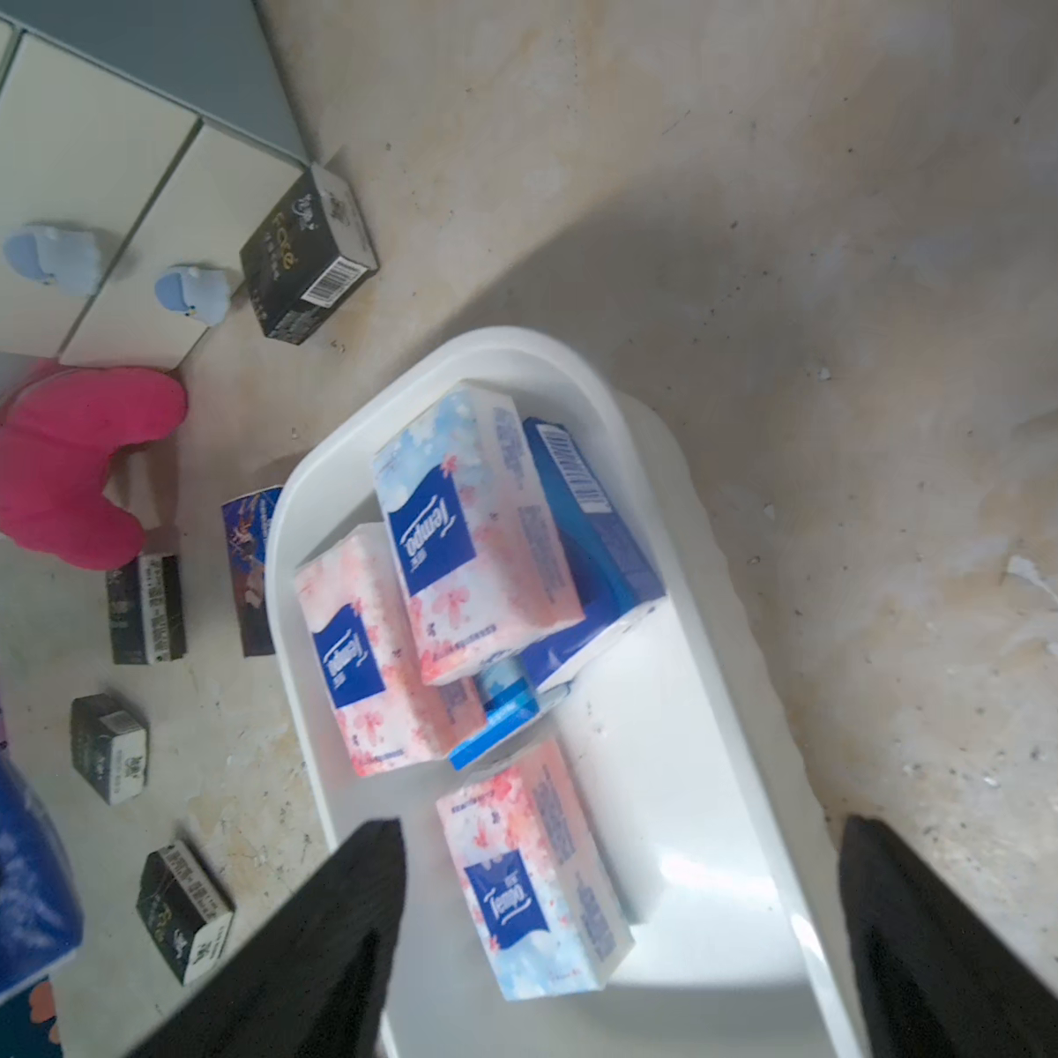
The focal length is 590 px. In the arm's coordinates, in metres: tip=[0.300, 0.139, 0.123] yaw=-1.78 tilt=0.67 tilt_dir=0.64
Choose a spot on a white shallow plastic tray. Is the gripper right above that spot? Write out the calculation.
White shallow plastic tray: pixel (733, 979)
Where the gripper would land: (780, 672)
Gap right in the picture: about -0.015 m
Gap up in the picture: about -0.103 m
Picture right, in the arm's axes = (cos(yaw), sin(yaw)) = (cos(-1.78), sin(-1.78)) = (-0.208, -0.978)
Picture up, in the arm's axes = (-sin(yaw), cos(yaw)) = (0.978, -0.208)
Move = gap right * picture right + gap up * picture up = -0.015 * (-0.208, -0.978) + (-0.103) * (0.978, -0.208) = (-0.098, 0.036) m
Goal = tip + move = (0.300, 0.139) + (-0.098, 0.036) = (0.202, 0.175) m
Distance to move = sqrt((-0.098)^2 + 0.036^2) = 0.104 m
Lined up (within 0.02 m)? 0.104 >= 0.02, so no
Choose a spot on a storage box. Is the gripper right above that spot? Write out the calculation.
Storage box: pixel (309, 258)
Where the gripper would land: (780, 672)
Gap right in the picture: about -0.200 m
Gap up in the picture: about 0.150 m
Picture right, in the arm's axes = (cos(yaw), sin(yaw)) = (cos(-1.78), sin(-1.78)) = (-0.208, -0.978)
Picture up, in the arm's axes = (-sin(yaw), cos(yaw)) = (0.978, -0.208)
Move = gap right * picture right + gap up * picture up = -0.200 * (-0.208, -0.978) + 0.150 * (0.978, -0.208) = (0.188, 0.164) m
Goal = tip + move = (0.300, 0.139) + (0.188, 0.164) = (0.488, 0.303) m
Distance to move = sqrt(0.188^2 + 0.164^2) = 0.249 m
Lined up (within 0.02 m)? 0.249 >= 0.02, so no
